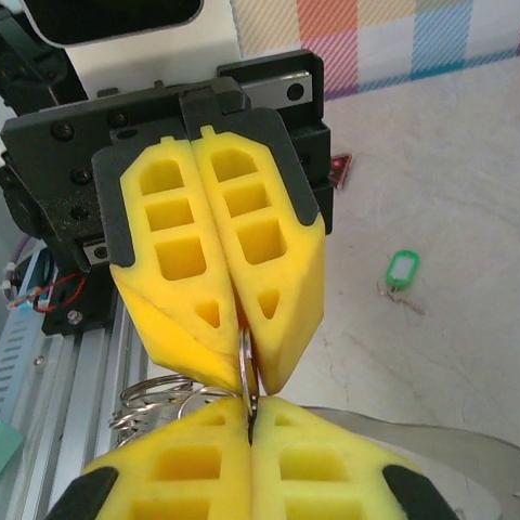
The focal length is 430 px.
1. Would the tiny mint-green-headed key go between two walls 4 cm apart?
yes
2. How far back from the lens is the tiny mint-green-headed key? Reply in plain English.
The z-distance from the camera to the tiny mint-green-headed key is 38.0 cm.
